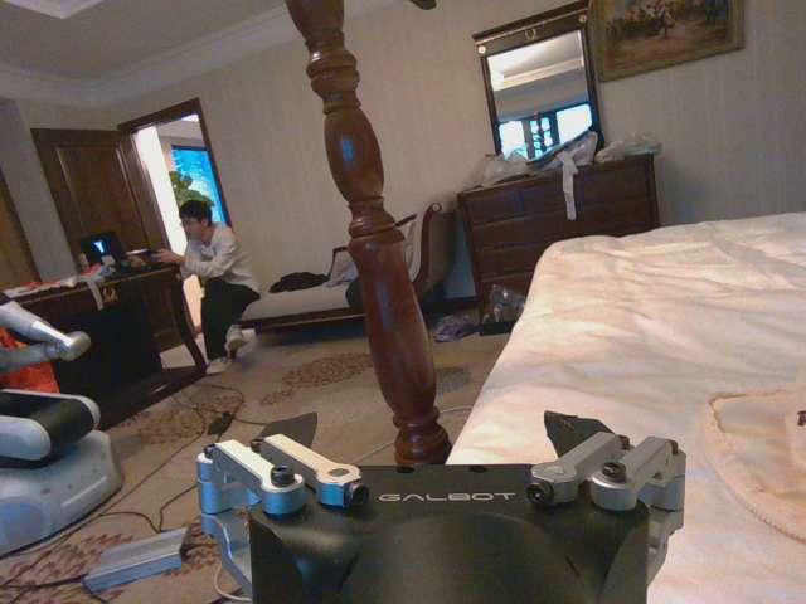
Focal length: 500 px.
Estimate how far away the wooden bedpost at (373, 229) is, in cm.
77.7
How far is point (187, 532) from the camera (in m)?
1.525
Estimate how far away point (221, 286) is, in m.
3.418
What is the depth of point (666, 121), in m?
3.192
